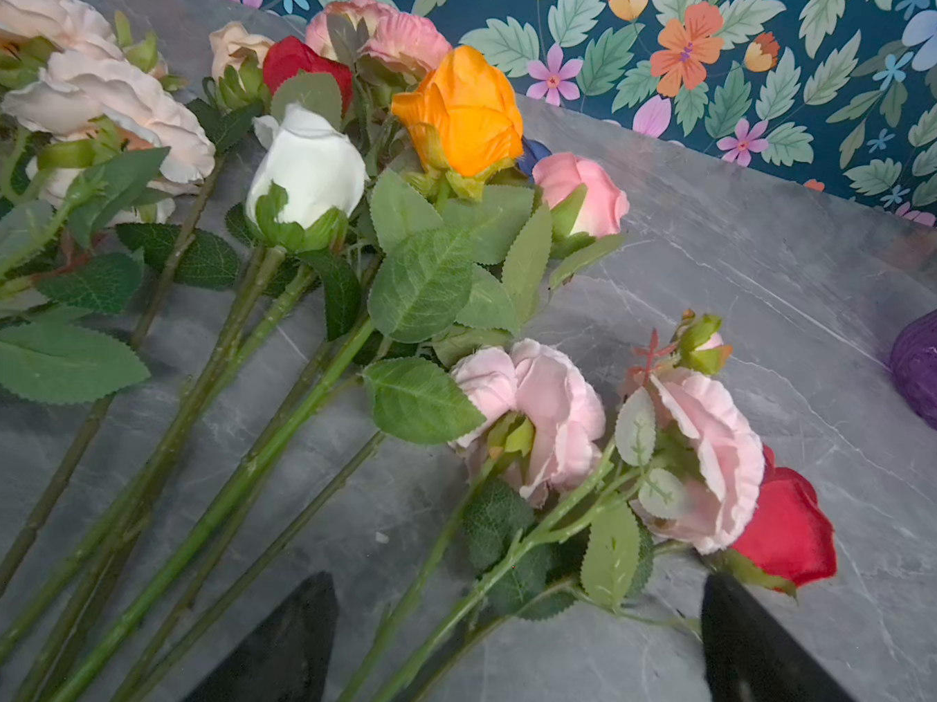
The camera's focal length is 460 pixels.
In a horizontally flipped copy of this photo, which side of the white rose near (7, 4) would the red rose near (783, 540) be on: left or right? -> left
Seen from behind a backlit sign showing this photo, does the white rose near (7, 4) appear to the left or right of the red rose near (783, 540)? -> right
